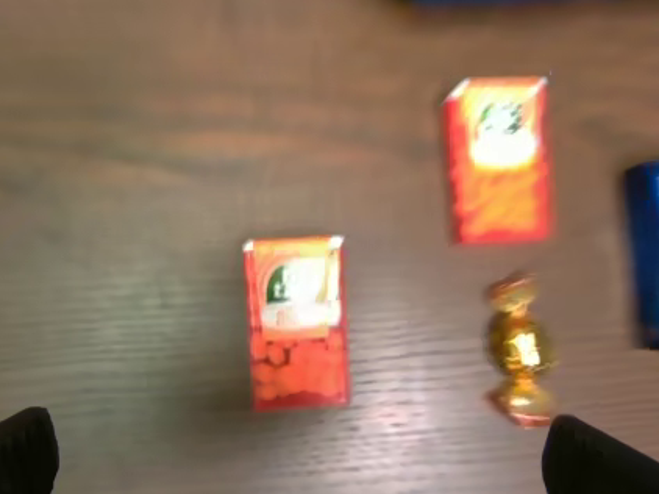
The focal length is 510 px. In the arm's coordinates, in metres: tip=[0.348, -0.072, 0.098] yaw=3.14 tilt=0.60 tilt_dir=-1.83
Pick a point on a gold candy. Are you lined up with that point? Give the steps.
Gold candy: at (519, 350)
Where the gripper would land, going straight down: (262, 379)
Gap right in the picture ≈ 0.104 m
Gap up in the picture ≈ 0.011 m
Picture right, in the arm's axes = (cos(yaw), sin(yaw)) = (cos(3.14), sin(3.14)) = (-1.000, 0.002)
Picture up, in the arm's axes = (-sin(yaw), cos(yaw)) = (-0.002, -1.000)
Move = gap right × picture right + gap up × picture up = 0.104 × (-1.000, 0.002) + 0.011 × (-0.002, -1.000) = (-0.104, -0.011) m
Target = tip + move = (0.348, -0.072) + (-0.104, -0.011) = (0.244, -0.083) m
Distance to move = √((-0.104)² + (-0.011)²) = 0.105 m
Lined up (within 0.02 m)? 0.105 ≥ 0.02, so no
